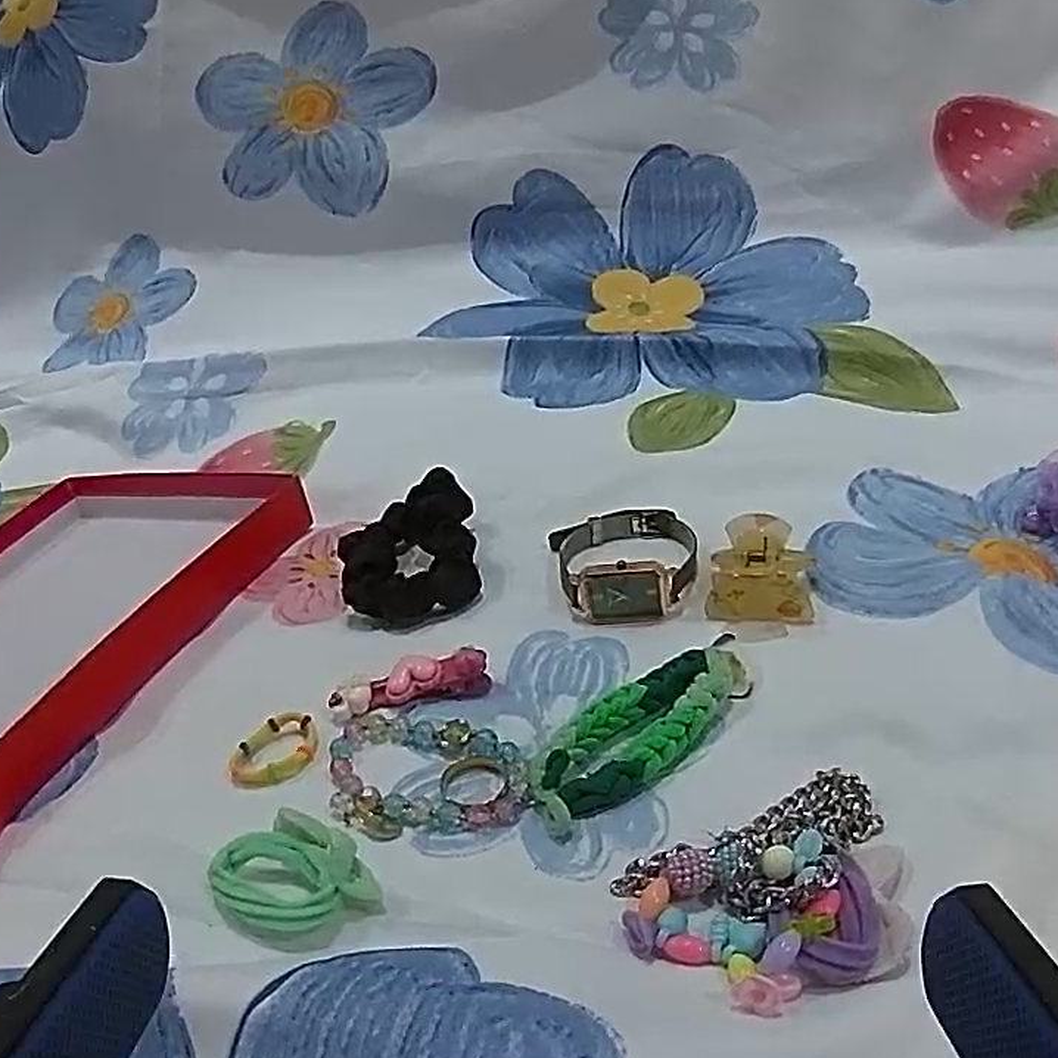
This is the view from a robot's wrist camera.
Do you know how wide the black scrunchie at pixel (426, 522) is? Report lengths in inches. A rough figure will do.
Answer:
Roughly 2 inches.
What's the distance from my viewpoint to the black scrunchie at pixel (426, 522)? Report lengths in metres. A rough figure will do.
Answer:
Roughly 0.39 metres.
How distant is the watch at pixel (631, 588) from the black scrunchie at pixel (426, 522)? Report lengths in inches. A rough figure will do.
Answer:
Roughly 4 inches.
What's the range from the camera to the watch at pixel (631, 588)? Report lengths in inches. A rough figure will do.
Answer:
Roughly 14 inches.
